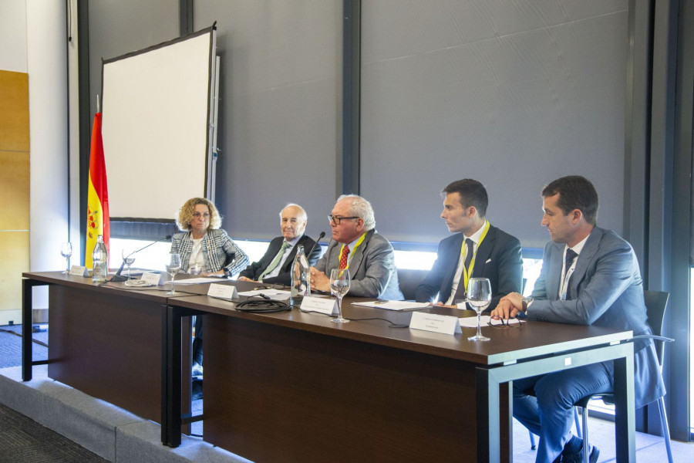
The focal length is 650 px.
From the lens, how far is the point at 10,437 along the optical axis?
320 centimetres

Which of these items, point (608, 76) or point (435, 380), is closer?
point (435, 380)

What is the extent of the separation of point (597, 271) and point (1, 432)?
9.65 ft

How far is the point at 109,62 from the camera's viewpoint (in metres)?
6.40

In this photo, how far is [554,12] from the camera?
3.39 meters

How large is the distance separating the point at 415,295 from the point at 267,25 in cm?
284

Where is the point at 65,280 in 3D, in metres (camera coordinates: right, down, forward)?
(-1.49, 0.26, 3.44)

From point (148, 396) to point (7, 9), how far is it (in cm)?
532

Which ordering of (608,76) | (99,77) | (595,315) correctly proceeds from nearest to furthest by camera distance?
(595,315)
(608,76)
(99,77)

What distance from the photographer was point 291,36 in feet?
16.1

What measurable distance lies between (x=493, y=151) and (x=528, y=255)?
61 centimetres

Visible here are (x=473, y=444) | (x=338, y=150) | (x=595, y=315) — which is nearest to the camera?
(x=473, y=444)

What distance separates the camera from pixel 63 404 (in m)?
3.27

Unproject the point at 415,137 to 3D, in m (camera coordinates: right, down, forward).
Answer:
(0.43, -0.59, 4.11)

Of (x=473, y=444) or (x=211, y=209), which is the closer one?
(x=473, y=444)

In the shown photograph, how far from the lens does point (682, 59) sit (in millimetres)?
2924

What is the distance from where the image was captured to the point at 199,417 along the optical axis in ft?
9.01

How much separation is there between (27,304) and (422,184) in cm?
246

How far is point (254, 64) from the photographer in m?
5.23

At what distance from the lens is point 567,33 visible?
11.0ft

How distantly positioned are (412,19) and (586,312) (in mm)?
2558

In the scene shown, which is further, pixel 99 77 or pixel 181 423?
pixel 99 77

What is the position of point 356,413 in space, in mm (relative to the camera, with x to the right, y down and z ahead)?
(31, 581, 2082)
